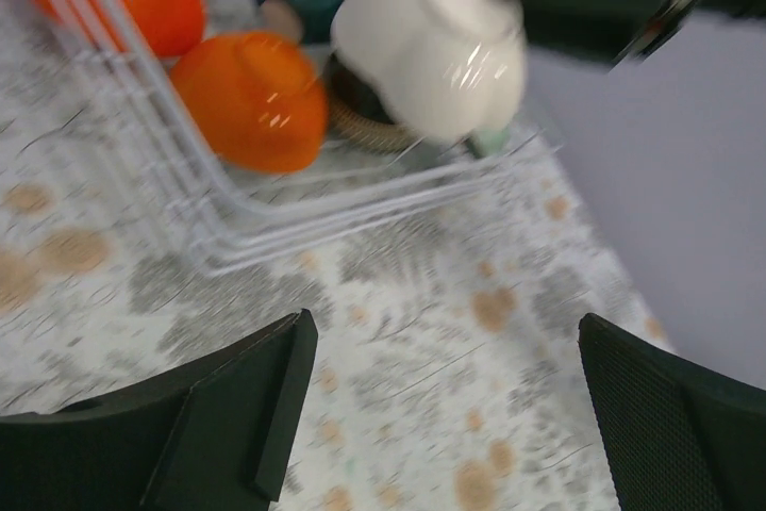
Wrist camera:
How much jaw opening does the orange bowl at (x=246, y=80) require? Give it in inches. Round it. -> 4 in
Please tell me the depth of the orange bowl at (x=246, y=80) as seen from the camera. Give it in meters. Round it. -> 0.31 m
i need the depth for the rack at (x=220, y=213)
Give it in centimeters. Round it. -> 33 cm
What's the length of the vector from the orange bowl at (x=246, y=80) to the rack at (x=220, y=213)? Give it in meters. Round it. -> 0.09 m
